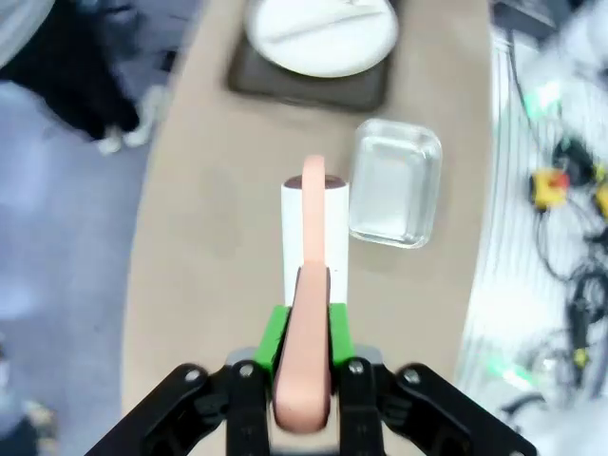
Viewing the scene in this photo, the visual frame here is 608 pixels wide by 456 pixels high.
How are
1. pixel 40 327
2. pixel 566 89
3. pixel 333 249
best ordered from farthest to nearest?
pixel 40 327 → pixel 566 89 → pixel 333 249

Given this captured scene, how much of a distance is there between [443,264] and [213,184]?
1.329ft

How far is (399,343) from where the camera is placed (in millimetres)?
537

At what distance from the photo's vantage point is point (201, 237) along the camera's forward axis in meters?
0.556

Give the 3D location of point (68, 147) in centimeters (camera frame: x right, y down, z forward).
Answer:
(-113.3, -41.4, 136.5)

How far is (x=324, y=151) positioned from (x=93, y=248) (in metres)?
1.265

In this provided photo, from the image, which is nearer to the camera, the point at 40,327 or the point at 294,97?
the point at 294,97

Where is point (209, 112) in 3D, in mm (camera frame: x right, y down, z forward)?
(-164, -212, 566)

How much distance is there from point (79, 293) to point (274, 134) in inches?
52.17

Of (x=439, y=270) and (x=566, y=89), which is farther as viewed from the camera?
(x=566, y=89)

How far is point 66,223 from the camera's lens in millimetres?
1350

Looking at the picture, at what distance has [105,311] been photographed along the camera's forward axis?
52.41 inches

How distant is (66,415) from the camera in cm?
132.5

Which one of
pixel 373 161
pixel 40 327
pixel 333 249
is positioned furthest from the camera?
pixel 40 327

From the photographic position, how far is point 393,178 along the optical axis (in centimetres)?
54.9

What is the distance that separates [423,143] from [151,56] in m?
1.463

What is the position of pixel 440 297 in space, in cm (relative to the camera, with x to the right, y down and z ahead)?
(22.8, 10.7, 53.7)

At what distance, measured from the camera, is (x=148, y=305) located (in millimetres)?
555

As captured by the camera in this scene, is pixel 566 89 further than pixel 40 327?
No

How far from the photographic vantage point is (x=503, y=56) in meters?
0.689

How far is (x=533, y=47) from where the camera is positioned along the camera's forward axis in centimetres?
68.2

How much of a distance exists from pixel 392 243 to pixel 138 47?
63.72 inches

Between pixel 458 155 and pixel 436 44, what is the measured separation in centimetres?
22.7
